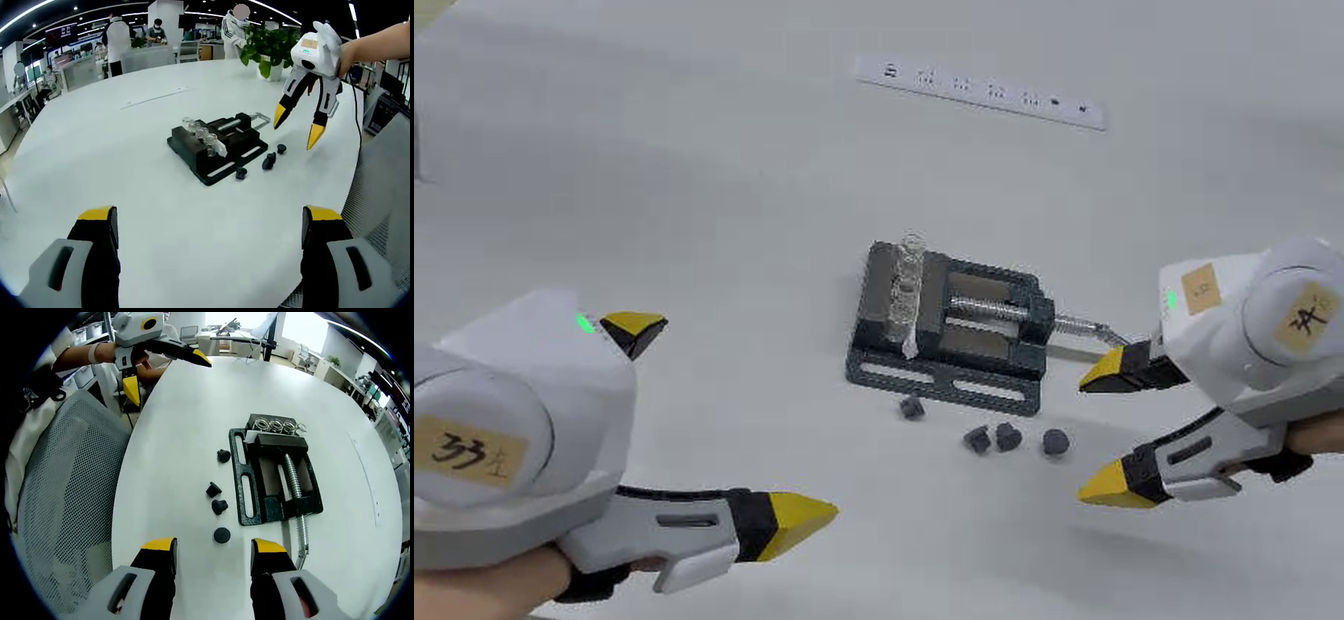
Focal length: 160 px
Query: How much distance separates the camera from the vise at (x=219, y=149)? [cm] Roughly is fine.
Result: roughly 24 centimeters
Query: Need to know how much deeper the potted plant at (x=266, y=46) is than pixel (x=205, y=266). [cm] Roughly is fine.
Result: roughly 45 centimeters
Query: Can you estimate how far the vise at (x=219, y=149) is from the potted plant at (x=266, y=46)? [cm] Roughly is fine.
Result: roughly 66 centimeters
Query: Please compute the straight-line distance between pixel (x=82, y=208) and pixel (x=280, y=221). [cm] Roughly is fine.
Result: roughly 28 centimeters
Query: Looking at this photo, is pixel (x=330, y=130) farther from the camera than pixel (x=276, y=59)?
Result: no
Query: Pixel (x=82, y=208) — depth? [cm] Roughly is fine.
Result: roughly 19 centimeters
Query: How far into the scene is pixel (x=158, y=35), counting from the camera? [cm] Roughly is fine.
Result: roughly 307 centimeters
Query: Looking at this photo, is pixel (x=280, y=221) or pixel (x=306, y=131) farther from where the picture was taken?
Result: pixel (x=306, y=131)
